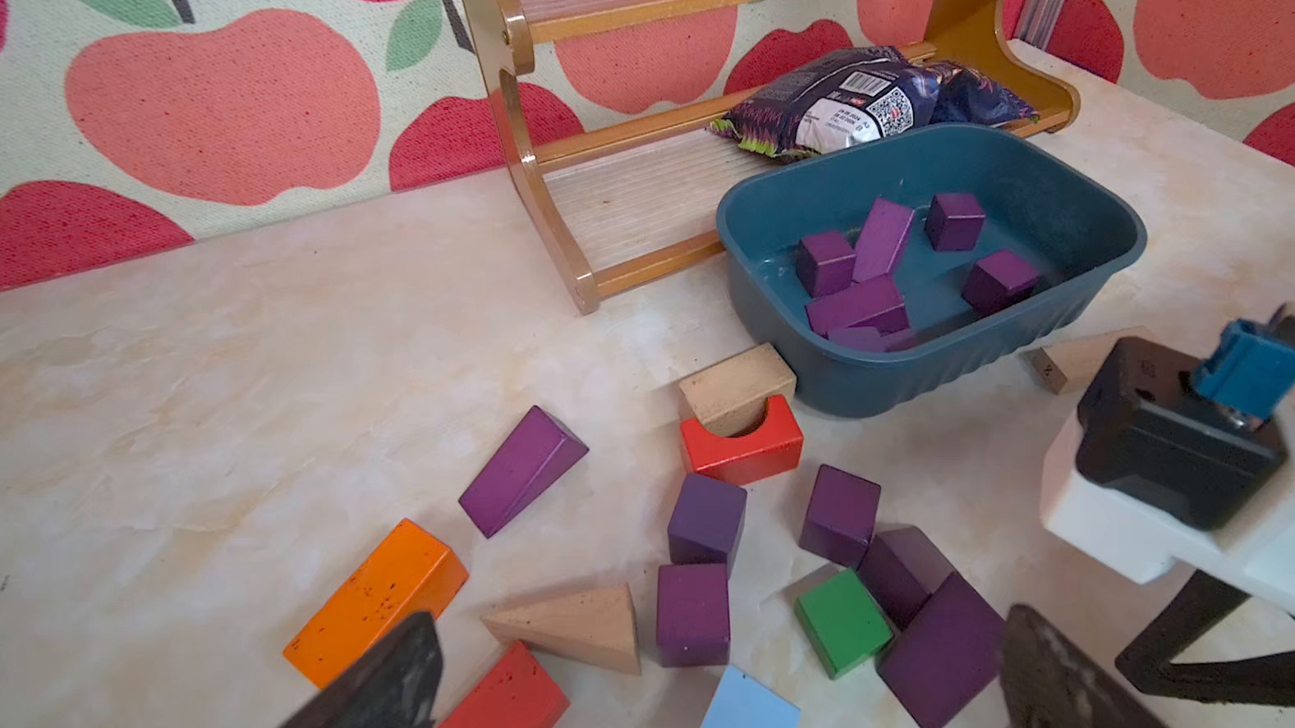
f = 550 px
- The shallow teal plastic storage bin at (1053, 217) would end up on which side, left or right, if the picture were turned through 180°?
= left
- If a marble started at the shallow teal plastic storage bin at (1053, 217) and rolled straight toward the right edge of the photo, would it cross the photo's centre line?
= no
